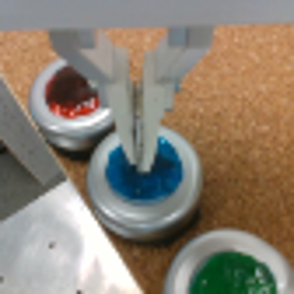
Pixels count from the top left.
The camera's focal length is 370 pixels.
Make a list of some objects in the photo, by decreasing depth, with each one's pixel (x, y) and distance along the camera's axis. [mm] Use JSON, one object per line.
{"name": "silver metal plate", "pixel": [19, 134], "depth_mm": 1321}
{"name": "silver metal plate", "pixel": [47, 246], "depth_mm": 667}

